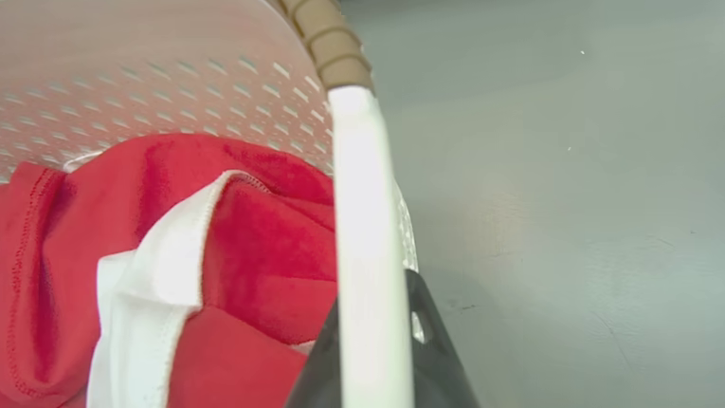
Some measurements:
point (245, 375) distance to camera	5.6 inches
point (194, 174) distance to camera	8.1 inches
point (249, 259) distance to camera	7.1 inches
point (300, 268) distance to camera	7.1 inches
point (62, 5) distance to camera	6.0 inches
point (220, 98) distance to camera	7.4 inches
